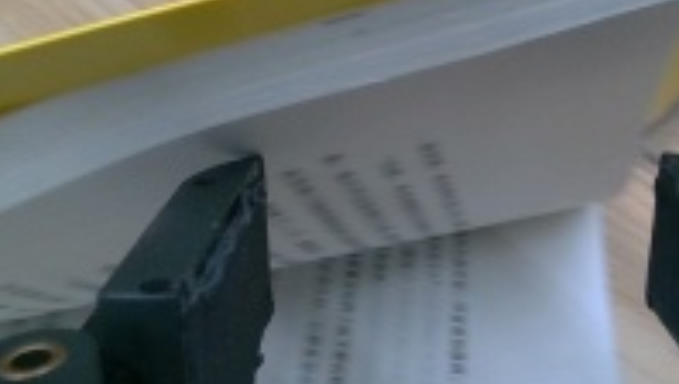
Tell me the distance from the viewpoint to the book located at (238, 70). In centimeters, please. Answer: Looks like 10.7 centimeters.
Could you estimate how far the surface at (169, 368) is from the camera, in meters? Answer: Roughly 0.070 meters from the viewpoint.
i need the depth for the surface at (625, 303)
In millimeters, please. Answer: 188 millimeters or so.
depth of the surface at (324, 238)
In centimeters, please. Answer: That's 16.8 centimeters.
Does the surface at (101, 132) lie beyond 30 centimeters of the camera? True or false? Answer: false
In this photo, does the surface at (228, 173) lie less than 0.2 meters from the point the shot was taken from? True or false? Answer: true
